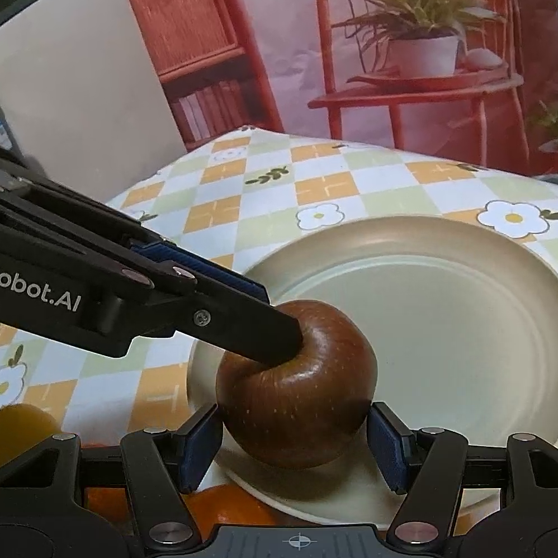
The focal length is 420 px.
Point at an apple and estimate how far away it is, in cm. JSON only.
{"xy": [308, 397], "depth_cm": 12.5}
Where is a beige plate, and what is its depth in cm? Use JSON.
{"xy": [482, 313], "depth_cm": 20.8}
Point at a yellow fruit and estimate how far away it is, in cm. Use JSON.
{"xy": [12, 433], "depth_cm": 17.3}
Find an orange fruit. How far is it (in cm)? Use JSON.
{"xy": [225, 507], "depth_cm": 14.0}
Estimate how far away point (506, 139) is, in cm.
77.4
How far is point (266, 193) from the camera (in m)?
0.396
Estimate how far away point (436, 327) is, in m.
0.212
